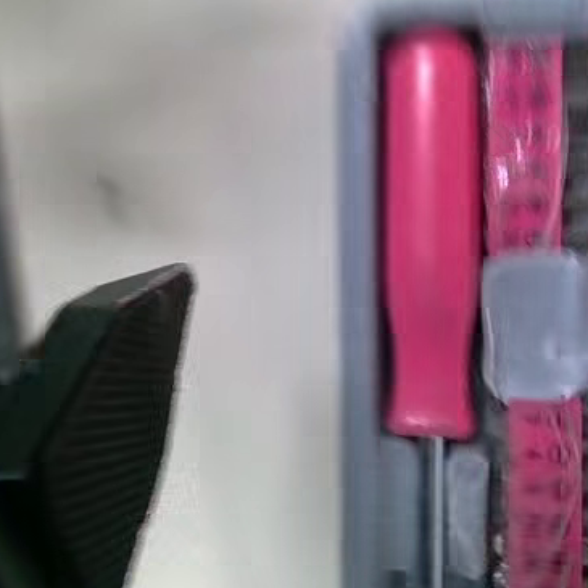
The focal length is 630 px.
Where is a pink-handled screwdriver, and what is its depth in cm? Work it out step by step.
Location: (430, 86)
Edges: (390, 322), (474, 322)
Size in the image = 474 - 390 = 84 px
Physical size ~ 1.9 cm
Depth = focal length * physical size / size in the image = 630 * 1.9 / 84 = 14.2 cm
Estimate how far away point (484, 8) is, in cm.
14.1
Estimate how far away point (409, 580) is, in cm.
14.9
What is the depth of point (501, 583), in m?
0.14
